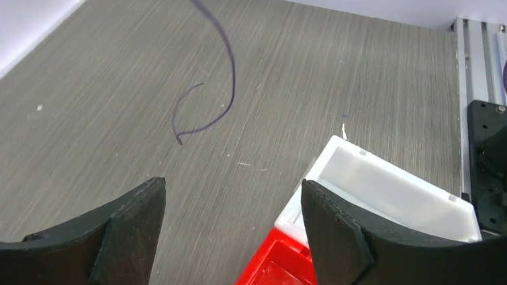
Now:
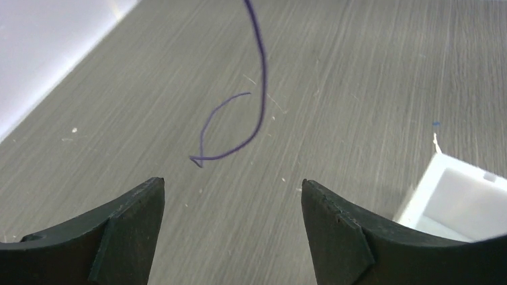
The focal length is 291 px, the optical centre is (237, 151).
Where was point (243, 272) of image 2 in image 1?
[194, 225]
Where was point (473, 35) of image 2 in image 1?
[379, 49]
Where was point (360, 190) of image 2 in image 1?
[286, 164]
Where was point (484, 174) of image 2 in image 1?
[360, 150]
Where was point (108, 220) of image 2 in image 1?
on the gripper
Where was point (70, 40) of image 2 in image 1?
[30, 19]
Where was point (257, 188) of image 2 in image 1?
[207, 161]
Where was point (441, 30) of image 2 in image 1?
[358, 42]
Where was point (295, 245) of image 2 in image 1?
[235, 204]
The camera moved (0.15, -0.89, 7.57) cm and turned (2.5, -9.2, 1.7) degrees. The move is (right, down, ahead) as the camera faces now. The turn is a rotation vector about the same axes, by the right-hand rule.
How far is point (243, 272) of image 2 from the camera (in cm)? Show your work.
Same point in image 1: (194, 225)
Lens distortion: small
Without the rotation = (194, 225) rotated by (-2.5, 9.2, -1.7) degrees = (243, 238)
Disparity in y = 238 - 272 = -34 px
Pixels from centre = 238 - 151 = 87 px
Depth = (focal length × move down - pixels from centre × move ahead) / disparity = (291 × (-0.89) - 87 × 7.57) / (-34) = (-258.99 - 658.59) / (-34) = -917.58 / (-34) = 27.0 cm
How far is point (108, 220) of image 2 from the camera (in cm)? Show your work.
Same point in image 1: it moves with the camera, so can't triangulate
Estimated depth ≈ 9.0 cm
